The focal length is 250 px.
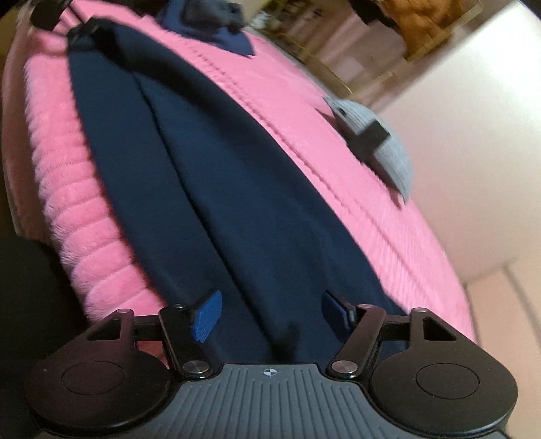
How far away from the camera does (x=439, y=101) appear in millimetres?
1129

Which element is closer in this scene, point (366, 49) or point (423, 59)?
point (423, 59)

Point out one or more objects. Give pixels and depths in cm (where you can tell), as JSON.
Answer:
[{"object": "grey pillow", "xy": [382, 142], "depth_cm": 72.0}, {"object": "long navy garment", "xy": [236, 188]}, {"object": "fluffy pink blanket", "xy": [78, 216]}]

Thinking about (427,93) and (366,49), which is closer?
(427,93)

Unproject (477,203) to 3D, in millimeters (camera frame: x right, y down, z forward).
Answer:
(1272, -199, 1190)

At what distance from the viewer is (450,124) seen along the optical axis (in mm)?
1143

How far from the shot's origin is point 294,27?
1916 mm

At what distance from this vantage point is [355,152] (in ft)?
2.384

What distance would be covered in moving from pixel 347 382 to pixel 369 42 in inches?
102.32

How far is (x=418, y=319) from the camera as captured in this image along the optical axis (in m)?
0.079

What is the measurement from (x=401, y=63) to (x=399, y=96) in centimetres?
54.6

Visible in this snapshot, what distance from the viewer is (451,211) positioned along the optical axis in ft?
4.261

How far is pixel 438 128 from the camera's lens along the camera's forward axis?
46.91 inches

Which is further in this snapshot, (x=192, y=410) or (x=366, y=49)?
(x=366, y=49)

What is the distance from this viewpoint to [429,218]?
1.389 metres

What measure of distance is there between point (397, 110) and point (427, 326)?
1619mm

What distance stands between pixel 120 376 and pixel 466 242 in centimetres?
178.9

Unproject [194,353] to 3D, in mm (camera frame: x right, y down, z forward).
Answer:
(-23, 34, 64)
